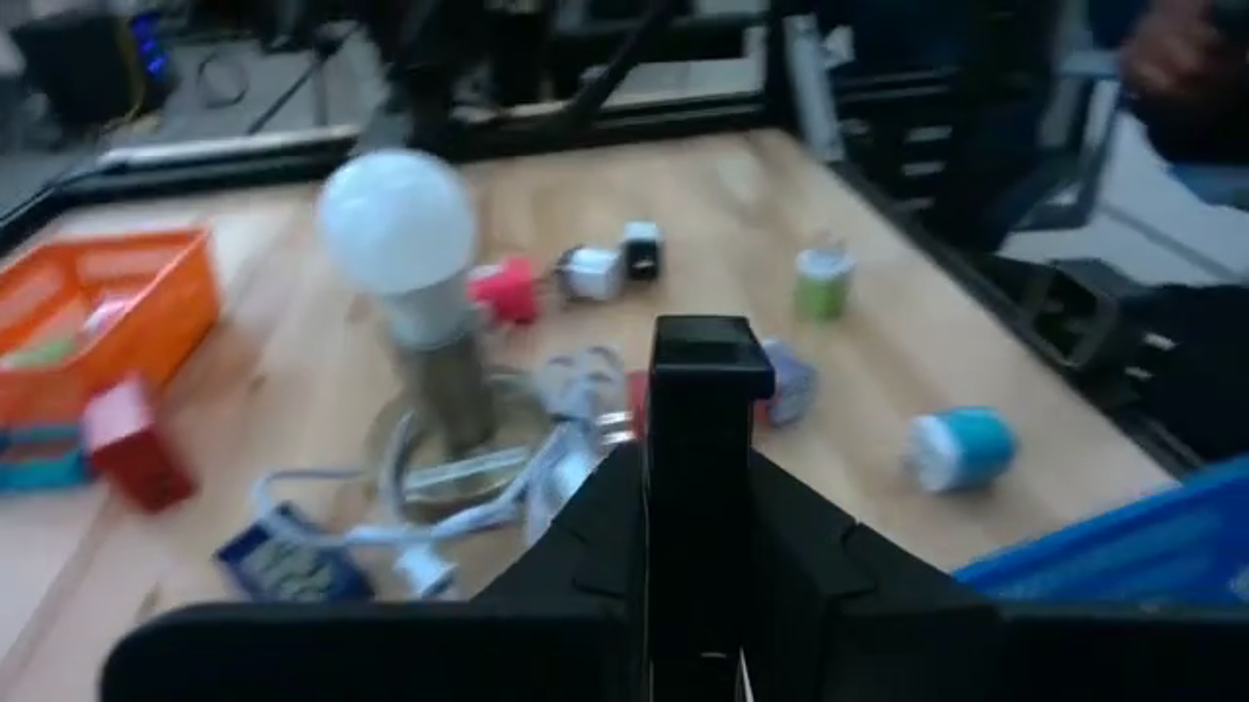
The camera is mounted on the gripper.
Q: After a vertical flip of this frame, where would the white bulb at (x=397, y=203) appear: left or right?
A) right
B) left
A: B) left
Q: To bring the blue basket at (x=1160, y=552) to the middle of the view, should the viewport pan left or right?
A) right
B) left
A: A) right
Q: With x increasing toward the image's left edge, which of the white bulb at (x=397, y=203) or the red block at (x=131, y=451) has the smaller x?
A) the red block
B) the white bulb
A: B) the white bulb
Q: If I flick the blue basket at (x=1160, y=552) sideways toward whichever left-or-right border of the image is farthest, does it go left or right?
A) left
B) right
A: A) left
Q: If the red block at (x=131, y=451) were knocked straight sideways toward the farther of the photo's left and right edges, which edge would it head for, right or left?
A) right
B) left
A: A) right
